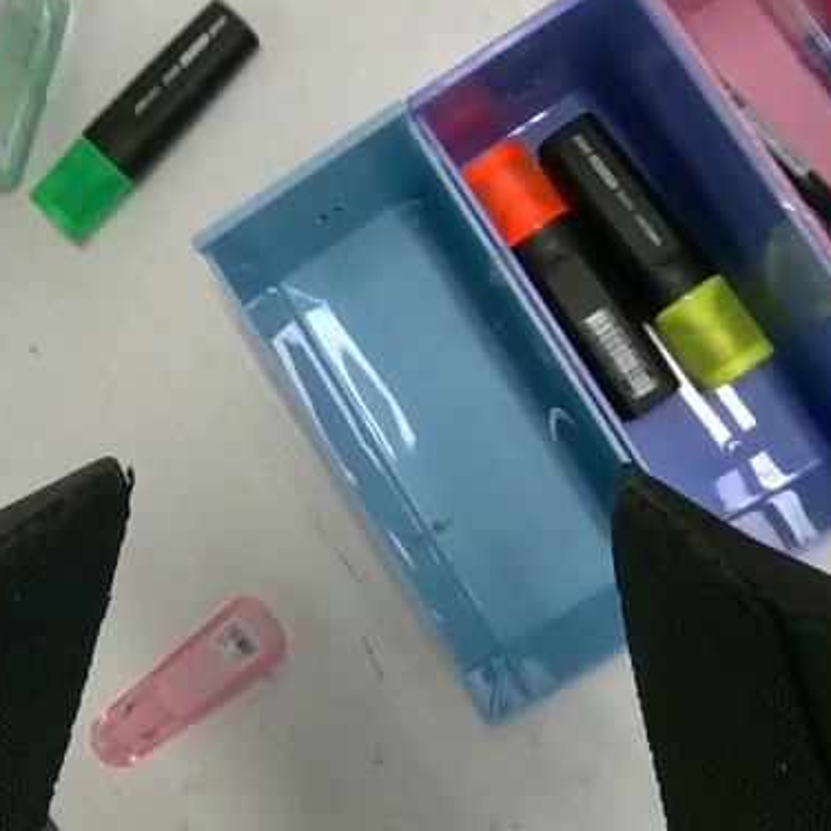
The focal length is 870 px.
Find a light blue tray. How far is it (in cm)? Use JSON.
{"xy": [402, 415], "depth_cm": 31.9}
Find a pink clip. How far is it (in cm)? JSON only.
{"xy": [189, 681], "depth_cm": 31.9}
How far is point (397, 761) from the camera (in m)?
0.320
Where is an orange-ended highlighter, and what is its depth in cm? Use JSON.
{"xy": [579, 293], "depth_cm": 29.7}
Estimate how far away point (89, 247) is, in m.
0.340
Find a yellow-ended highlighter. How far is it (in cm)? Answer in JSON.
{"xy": [645, 238], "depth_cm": 29.2}
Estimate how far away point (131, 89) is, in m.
0.325
